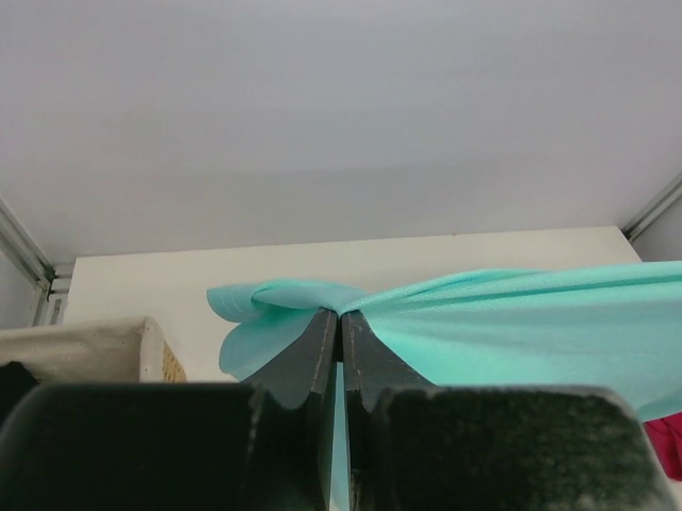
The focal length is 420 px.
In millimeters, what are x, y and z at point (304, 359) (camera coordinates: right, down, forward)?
(-8, 22, 93)

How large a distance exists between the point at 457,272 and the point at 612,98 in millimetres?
367

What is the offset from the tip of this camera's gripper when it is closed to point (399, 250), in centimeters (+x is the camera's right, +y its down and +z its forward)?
(11.1, -3.9, 65.7)

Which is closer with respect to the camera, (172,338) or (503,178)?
(172,338)

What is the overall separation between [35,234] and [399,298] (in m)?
0.727

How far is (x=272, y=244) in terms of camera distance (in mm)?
782

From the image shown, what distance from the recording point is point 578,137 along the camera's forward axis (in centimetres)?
67.9

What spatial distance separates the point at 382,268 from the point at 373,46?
0.390 metres

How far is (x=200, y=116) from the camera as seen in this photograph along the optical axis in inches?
21.35

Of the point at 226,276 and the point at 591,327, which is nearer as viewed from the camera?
the point at 591,327

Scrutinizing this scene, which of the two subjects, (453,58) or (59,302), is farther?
(59,302)

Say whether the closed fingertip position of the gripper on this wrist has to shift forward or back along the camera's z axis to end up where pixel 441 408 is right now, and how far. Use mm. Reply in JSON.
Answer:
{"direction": "back", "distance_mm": 117}

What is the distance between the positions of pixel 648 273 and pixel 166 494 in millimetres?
203

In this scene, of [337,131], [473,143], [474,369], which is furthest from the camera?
[473,143]

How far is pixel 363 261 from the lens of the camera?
78.2cm

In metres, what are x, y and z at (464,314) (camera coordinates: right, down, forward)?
(0.048, 0.021, 0.165)

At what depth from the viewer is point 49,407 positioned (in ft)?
0.106

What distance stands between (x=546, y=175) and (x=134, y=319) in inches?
27.42

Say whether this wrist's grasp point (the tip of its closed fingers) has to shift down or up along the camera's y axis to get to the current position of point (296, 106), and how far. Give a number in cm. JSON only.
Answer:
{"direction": "up", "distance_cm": 22.3}

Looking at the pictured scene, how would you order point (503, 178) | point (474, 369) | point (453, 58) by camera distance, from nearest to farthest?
point (474, 369)
point (453, 58)
point (503, 178)

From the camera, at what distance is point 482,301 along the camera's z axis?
164mm

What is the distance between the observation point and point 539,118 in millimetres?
633

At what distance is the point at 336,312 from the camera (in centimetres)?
13.3

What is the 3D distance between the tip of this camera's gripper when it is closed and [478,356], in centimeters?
6.8

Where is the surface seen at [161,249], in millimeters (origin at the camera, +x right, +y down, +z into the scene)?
(-323, -22, 743)

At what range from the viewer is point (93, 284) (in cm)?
70.0

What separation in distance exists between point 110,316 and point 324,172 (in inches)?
16.32
